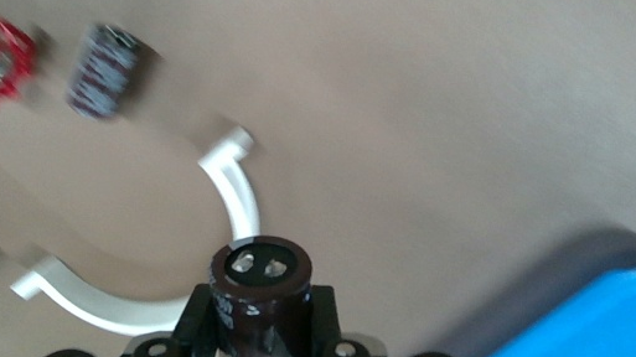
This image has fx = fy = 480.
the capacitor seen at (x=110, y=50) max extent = 51mm
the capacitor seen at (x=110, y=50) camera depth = 253mm
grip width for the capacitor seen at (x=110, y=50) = 28mm
